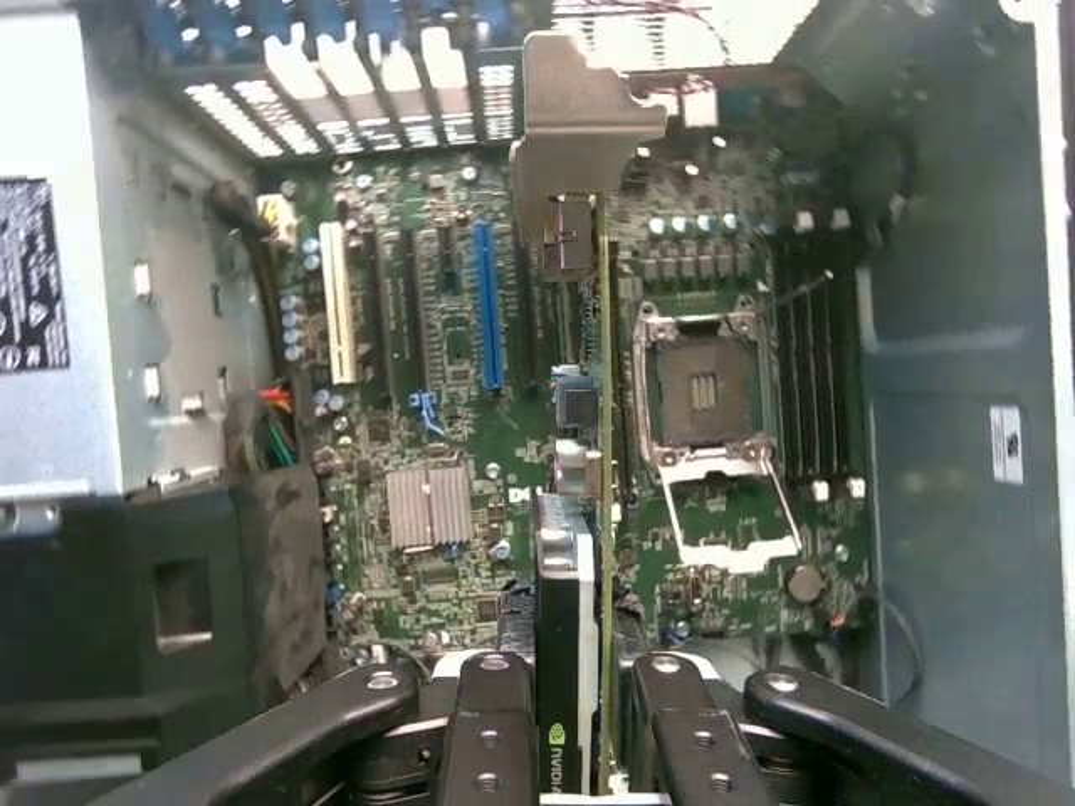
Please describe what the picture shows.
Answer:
A black gripper holds a graphics card over a green motherboard inside an open computer case.
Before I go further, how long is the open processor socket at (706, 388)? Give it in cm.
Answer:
14.1 cm
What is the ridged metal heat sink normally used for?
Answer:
It is used to draw heat away from an electronic chip.
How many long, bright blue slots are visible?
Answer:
One
